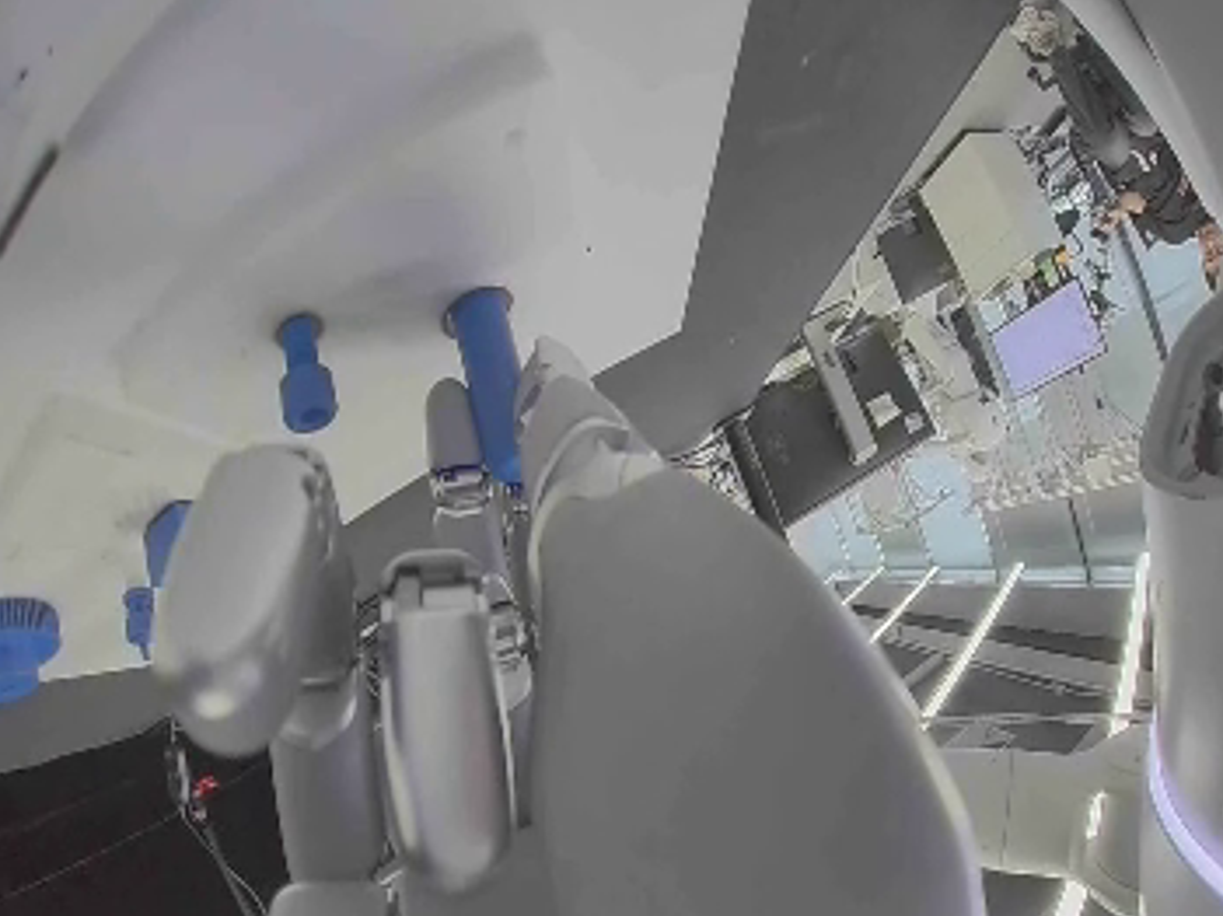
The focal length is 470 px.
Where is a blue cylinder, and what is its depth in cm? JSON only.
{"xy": [309, 386], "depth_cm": 8.8}
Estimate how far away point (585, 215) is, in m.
0.122
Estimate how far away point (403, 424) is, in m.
0.168
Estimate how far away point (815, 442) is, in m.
1.341
